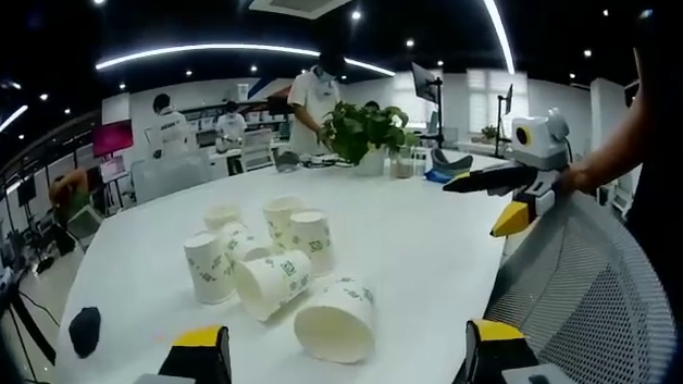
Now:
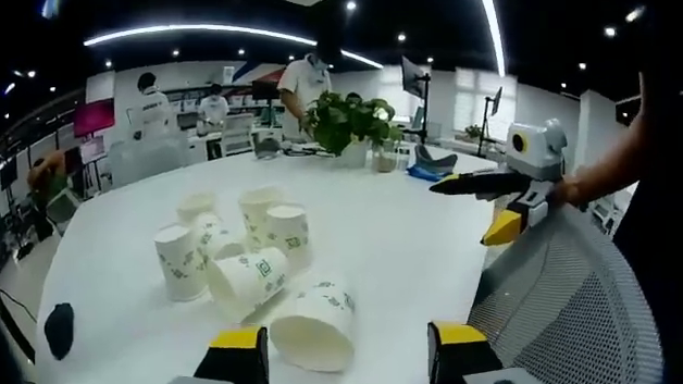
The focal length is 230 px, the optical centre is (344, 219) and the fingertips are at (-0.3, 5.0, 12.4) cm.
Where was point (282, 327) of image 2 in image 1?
[305, 321]
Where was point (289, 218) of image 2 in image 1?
[312, 222]
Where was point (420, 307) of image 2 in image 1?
[439, 302]
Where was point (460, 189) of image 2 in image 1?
[472, 187]
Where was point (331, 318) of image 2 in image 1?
[351, 308]
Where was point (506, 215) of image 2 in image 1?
[513, 206]
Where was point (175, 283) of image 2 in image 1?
[204, 286]
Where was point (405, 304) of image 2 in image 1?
[424, 299]
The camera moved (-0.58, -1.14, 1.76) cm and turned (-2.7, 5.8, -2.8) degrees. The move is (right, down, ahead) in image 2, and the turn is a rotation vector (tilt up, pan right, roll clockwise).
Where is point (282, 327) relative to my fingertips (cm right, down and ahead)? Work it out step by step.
Match in image 1: (305, 321)
Lens distortion: too large to triangulate
Depth by eye ≈ 16.6 cm
Right of the camera ≈ -5.0 cm
Down from the camera ≈ 8.8 cm
From the fingertips = (right, down, depth) - fingertips = (-5.0, 8.8, 16.6) - (-0.3, 5.0, 12.4) = (-4.7, 3.8, 4.2) cm
Between the fingers? no
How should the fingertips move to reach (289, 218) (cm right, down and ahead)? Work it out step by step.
Match in image 1: (312, 222)
Lens distortion: small
Without the rotation = (312, 222) rotated by (2.7, -5.8, 2.8) degrees = (288, 209)
Shift in y = 209 - 218 = -9 px, too small to triangulate
Depth by eye ≈ 27.6 cm
Right of the camera = (x - centre x) · depth / focal length = (289 - 344) · 27.6 / 230 = -6.6 cm
Down from the camera = (y - centre y) · depth / focal length = (218 - 219) · 27.6 / 230 = -0.1 cm
From the fingertips = (right, down, depth) - fingertips = (-6.6, -0.1, 27.6) - (-0.3, 5.0, 12.4) = (-6.3, -5.1, 15.2) cm
Between the fingers? no
